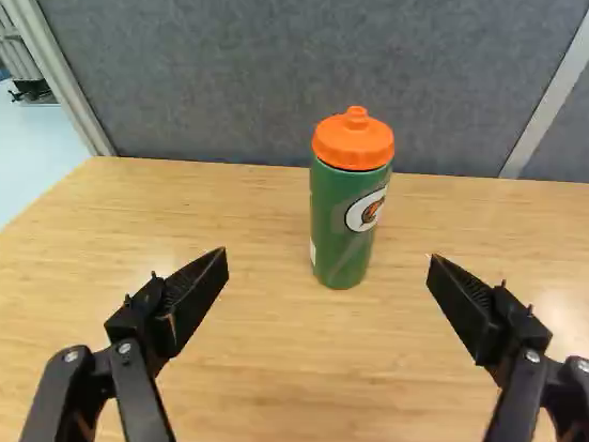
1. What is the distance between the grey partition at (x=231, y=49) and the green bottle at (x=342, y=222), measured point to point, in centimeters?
It's about 35.2cm.
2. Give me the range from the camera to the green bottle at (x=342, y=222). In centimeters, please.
23.4cm, roughly.
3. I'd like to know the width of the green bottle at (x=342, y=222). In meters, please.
Roughly 0.069m.
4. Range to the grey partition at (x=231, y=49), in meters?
I'd say 0.403m.
